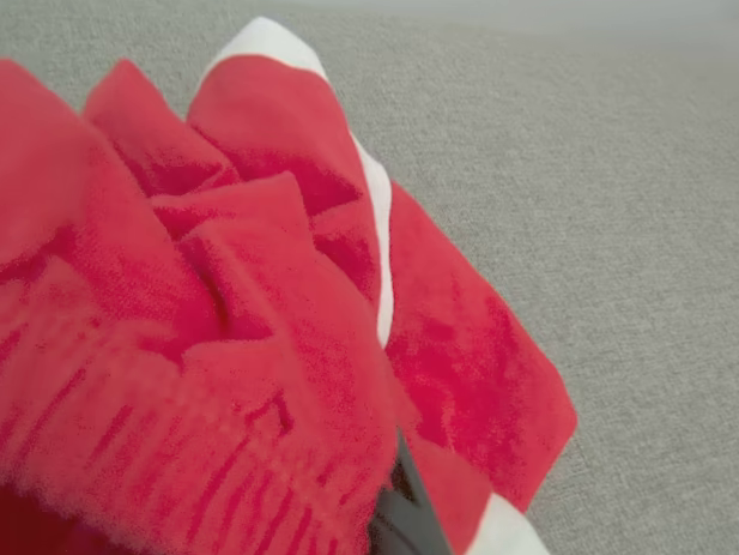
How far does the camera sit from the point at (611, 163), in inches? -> 10.7 in
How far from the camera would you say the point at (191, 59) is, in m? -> 0.248 m
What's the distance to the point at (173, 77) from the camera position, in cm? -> 23.8 cm
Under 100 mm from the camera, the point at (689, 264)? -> no
